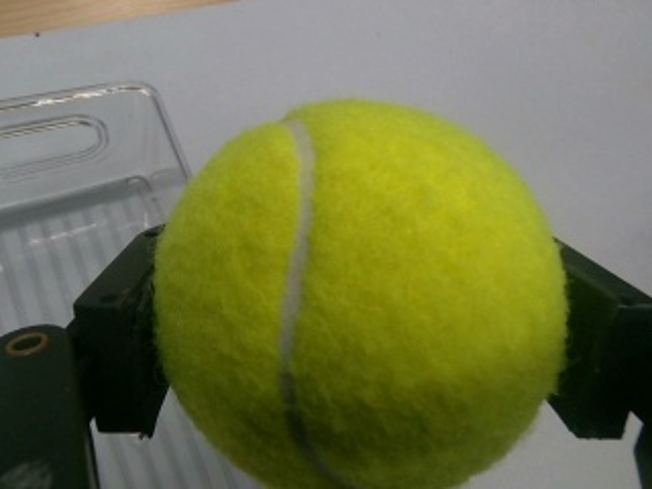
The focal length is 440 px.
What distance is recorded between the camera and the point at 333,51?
319 mm

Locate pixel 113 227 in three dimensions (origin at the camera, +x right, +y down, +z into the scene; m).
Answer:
(-0.113, -0.009, 0.227)

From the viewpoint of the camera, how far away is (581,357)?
82mm

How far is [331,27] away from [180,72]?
0.397 ft

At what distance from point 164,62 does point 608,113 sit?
367mm

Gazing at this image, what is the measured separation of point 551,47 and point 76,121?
399mm

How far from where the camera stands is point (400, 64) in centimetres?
33.7

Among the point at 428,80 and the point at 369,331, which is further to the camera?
the point at 428,80

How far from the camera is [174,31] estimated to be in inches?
11.11

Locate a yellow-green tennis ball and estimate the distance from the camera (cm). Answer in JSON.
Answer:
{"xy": [355, 296], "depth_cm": 5.6}

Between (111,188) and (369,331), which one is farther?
(111,188)

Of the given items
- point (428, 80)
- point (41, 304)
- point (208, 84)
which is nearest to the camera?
point (41, 304)

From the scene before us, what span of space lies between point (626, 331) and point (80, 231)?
0.229m

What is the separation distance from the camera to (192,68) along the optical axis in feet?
0.909

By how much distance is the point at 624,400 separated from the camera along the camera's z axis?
0.080 metres

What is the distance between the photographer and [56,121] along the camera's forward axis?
17.1 cm

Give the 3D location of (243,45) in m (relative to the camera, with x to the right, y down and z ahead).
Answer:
(-0.056, -0.134, 0.295)

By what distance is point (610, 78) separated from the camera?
417 mm

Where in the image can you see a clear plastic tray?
[5, 202]
